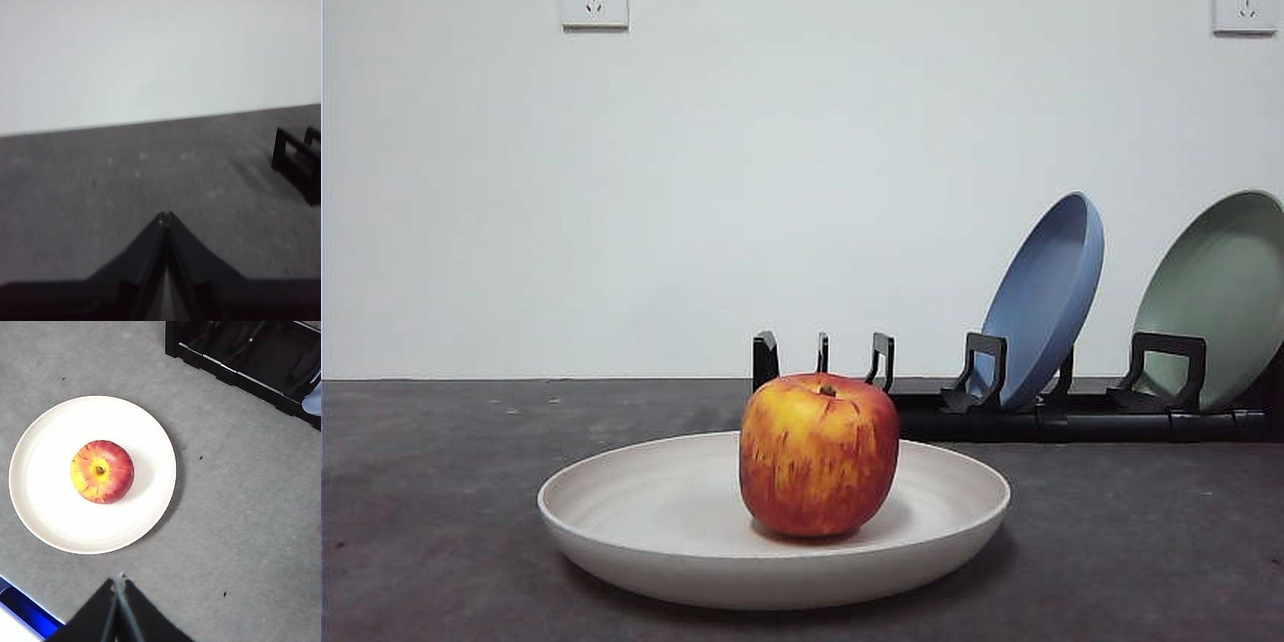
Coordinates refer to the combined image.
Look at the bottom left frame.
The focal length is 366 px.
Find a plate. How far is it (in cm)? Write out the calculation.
Position in the image: (50, 512)
Opposite edges: (9, 475), (176, 475)
Span in the image = 176 - 9 = 167 px
Real span ≈ 19.9 cm
Depth = focal length · real span / span in the image = 366 · 19.9 / 167 = 43.6 cm
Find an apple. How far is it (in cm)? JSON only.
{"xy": [102, 471], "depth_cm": 39.9}
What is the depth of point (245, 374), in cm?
45.4
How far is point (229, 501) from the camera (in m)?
0.435
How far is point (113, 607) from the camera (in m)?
0.106
